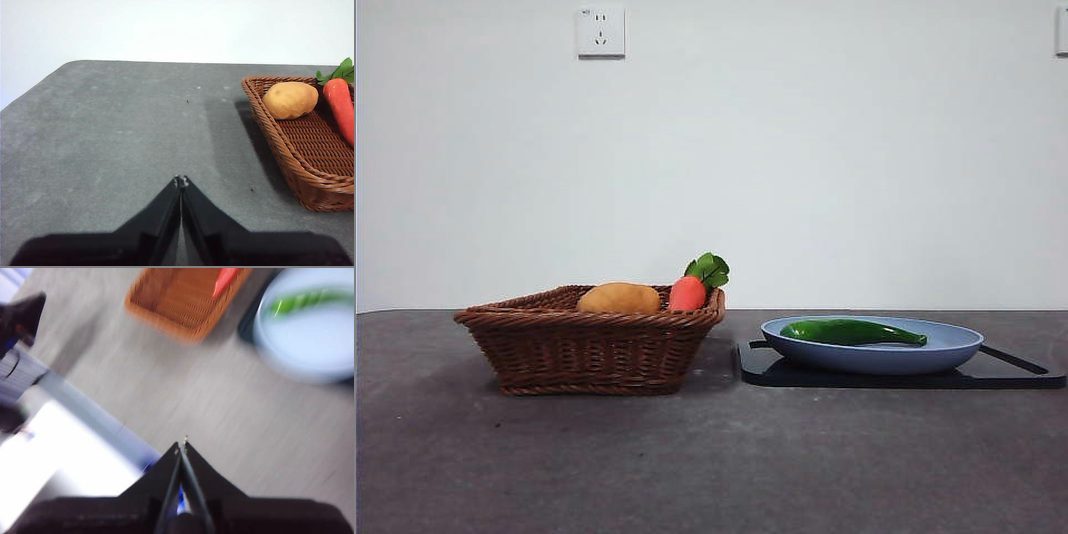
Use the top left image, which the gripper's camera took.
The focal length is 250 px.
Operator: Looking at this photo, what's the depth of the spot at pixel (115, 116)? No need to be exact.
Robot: The spot at pixel (115, 116) sits about 17 in away.
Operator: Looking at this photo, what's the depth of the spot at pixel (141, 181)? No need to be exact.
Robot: The spot at pixel (141, 181) sits about 12 in away.
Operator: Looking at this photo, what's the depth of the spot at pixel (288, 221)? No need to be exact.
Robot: The spot at pixel (288, 221) sits about 10 in away.
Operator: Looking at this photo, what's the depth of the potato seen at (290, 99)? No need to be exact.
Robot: The potato seen at (290, 99) sits about 15 in away.
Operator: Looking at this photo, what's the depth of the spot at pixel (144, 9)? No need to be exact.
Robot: The spot at pixel (144, 9) sits about 26 in away.
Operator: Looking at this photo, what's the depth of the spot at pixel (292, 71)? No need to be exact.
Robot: The spot at pixel (292, 71) sits about 27 in away.
